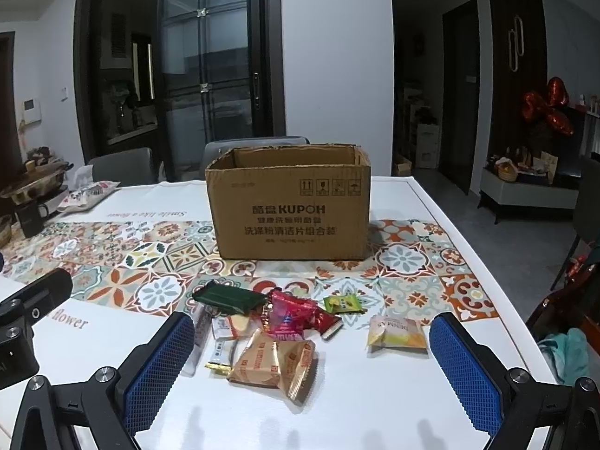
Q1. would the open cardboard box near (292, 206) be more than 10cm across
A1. Yep

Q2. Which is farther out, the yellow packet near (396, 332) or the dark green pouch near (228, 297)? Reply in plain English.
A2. Measured from the camera, the farther of the yellow packet near (396, 332) and the dark green pouch near (228, 297) is the dark green pouch.

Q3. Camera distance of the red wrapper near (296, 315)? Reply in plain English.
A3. The estimated depth of the red wrapper near (296, 315) from the camera is 29.6cm.

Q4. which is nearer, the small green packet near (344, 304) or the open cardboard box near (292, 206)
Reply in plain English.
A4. Out of the small green packet near (344, 304) and the open cardboard box near (292, 206), closest to the camera is the small green packet.

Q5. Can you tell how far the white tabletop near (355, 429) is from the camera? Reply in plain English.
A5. The white tabletop near (355, 429) appears at a camera distance of 20.4cm.

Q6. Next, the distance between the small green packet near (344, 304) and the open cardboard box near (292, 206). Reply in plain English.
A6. distance from the small green packet near (344, 304) to the open cardboard box near (292, 206) is roughly 15.2cm

